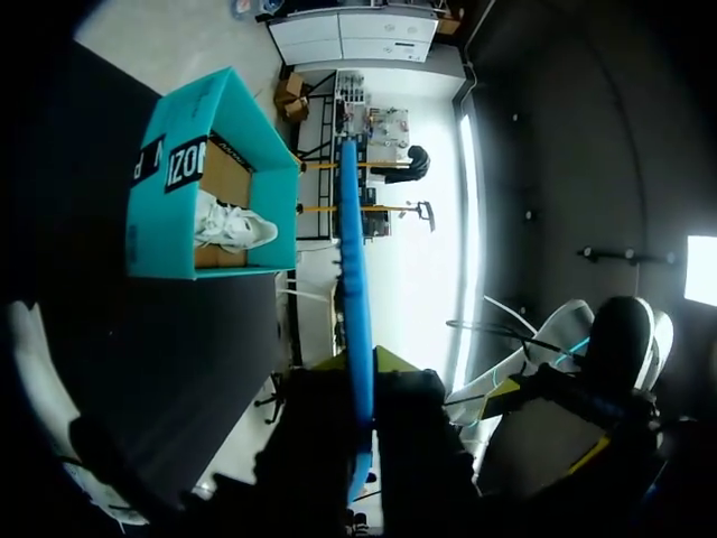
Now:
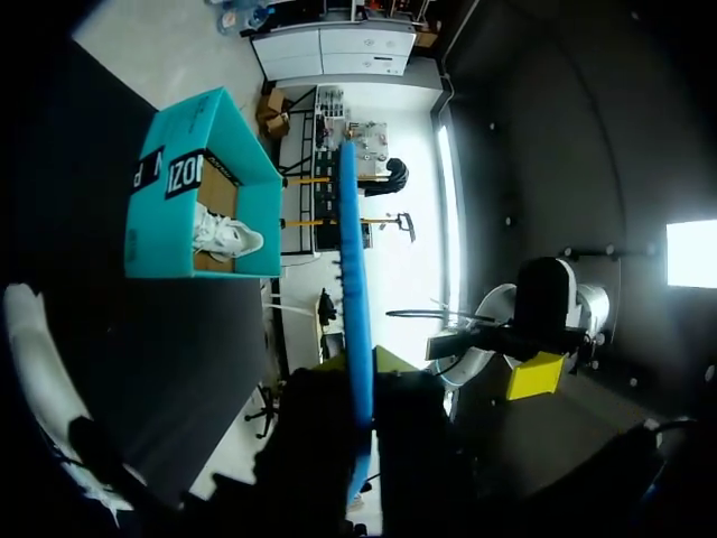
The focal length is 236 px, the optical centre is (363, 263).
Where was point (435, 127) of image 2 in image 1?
[457, 115]
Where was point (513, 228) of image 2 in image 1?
[534, 222]
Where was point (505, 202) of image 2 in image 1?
[527, 195]
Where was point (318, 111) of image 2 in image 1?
[338, 96]
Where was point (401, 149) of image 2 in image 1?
[423, 137]
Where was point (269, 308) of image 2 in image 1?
[284, 294]
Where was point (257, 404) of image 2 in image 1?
[267, 390]
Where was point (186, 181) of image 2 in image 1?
[187, 172]
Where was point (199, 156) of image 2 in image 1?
[202, 144]
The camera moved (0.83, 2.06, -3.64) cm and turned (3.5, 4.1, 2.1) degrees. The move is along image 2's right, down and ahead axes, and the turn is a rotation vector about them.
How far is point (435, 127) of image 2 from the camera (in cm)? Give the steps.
Match in image 1: (457, 115)
Lens distortion: too large to triangulate
Depth: about 327.9 cm
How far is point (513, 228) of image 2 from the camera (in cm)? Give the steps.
Match in image 1: (534, 222)
Lens distortion: too large to triangulate
Depth: about 283.4 cm
